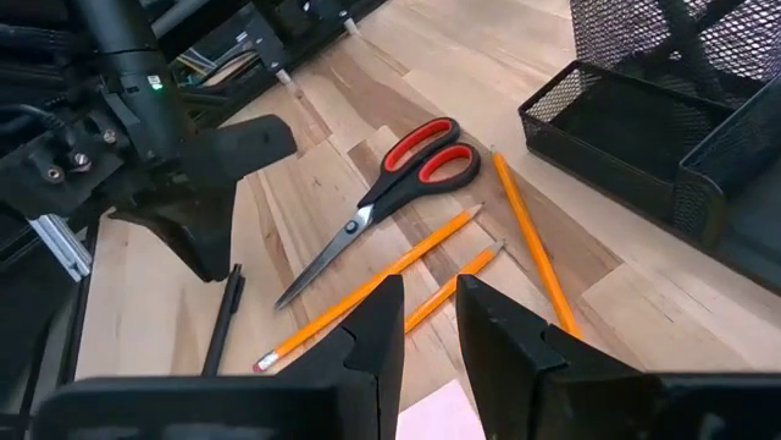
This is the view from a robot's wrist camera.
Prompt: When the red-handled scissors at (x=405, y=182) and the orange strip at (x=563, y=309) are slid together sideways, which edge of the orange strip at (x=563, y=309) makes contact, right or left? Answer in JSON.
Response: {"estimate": "left"}

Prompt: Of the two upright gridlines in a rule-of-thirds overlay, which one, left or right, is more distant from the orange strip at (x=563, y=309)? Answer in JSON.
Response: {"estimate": "left"}

